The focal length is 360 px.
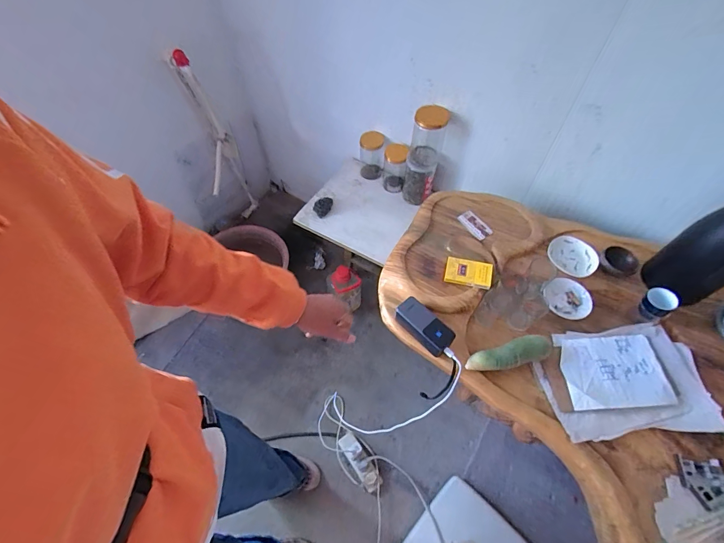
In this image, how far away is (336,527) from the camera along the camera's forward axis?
44.34 inches

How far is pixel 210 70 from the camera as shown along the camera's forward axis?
1.391m

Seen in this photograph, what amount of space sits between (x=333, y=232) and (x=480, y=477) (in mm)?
957

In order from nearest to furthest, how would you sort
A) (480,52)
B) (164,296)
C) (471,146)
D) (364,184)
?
(164,296)
(480,52)
(471,146)
(364,184)

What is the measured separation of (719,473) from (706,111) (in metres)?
0.707

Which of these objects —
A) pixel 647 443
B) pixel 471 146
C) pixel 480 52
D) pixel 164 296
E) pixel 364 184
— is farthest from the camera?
pixel 364 184

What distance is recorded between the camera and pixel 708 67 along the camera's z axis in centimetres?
69.0

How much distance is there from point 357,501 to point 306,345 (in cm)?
58.0

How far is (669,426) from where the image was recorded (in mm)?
686

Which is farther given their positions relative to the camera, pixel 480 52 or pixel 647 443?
pixel 480 52

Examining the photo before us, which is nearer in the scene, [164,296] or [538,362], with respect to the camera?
[164,296]

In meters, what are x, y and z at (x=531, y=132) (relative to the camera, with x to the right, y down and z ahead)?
(0.465, -0.382, 0.980)

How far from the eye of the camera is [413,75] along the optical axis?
979 mm

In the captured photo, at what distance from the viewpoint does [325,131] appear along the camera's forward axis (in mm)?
1380

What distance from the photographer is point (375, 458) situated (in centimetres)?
118.7

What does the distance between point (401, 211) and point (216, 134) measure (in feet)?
2.509

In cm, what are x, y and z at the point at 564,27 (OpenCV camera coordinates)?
(39.0, -46.9, 68.8)

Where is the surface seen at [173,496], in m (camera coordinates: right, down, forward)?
(-0.178, 0.213, 0.338)

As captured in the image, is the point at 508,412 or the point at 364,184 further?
the point at 364,184

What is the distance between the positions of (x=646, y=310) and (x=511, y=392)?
0.341 m

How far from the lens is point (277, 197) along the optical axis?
1878 millimetres

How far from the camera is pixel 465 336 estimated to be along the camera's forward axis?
80.5 cm

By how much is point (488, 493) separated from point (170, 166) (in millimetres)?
1618
